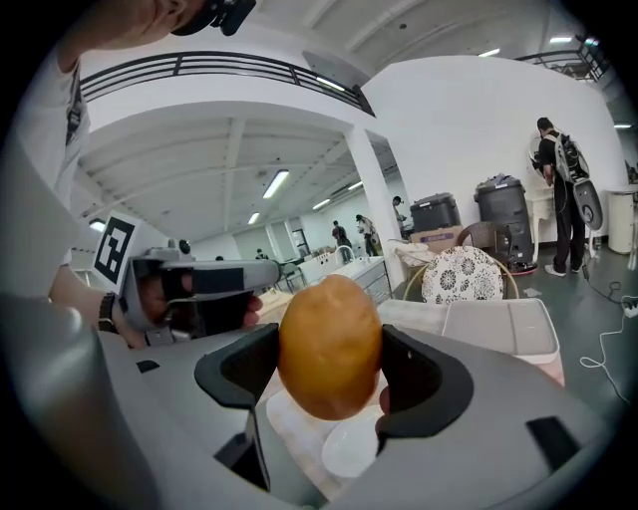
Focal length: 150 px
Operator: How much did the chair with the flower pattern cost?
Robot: Can't tell from the photo
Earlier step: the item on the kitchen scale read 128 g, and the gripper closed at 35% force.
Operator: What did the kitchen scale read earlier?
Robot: The kitchen scale read 128 g.
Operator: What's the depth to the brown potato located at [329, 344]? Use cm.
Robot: approx. 7 cm
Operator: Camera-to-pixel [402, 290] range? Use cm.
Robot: approx. 185 cm
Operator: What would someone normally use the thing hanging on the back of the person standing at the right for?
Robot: Carrying belongings
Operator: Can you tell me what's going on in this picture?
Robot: A gripper holds a rounded, orange-brown object above a table in a large white hall, with someone holding another device at the left and other people in the background.
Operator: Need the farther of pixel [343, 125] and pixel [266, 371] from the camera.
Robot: pixel [343, 125]
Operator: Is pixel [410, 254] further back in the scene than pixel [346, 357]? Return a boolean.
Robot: true
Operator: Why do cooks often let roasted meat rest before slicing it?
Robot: Resting helps the meat keep more of its juices when it is cut.
